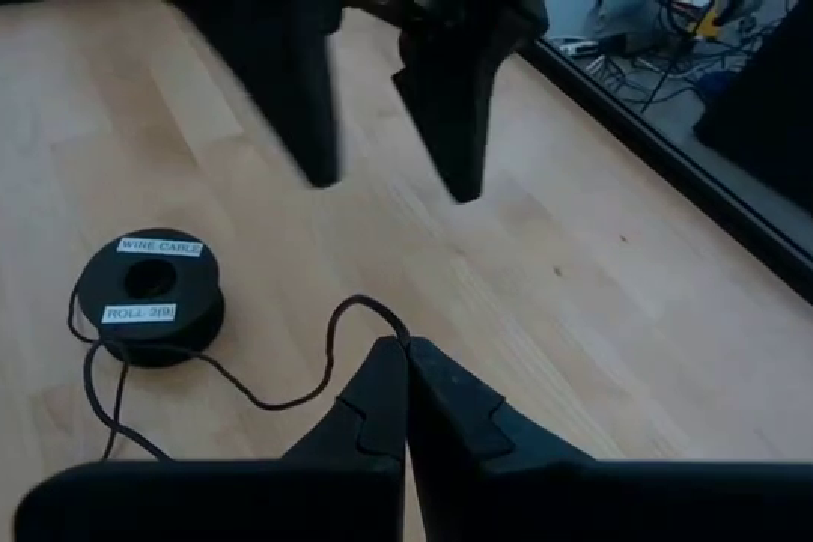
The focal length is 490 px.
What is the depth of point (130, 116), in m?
0.360
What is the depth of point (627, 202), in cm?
38.4
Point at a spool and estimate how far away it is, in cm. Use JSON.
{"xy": [148, 291], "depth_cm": 25.6}
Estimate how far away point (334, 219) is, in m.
0.330
